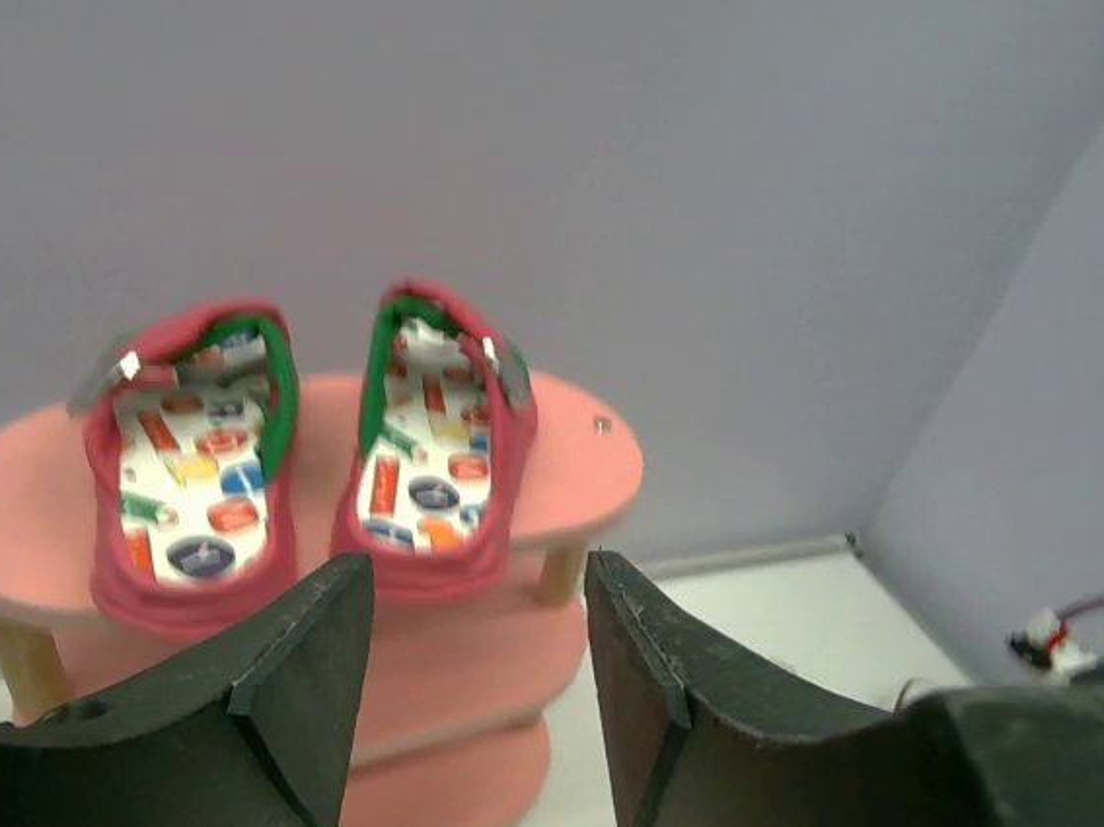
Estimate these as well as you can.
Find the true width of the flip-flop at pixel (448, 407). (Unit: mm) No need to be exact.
About 89 millimetres.

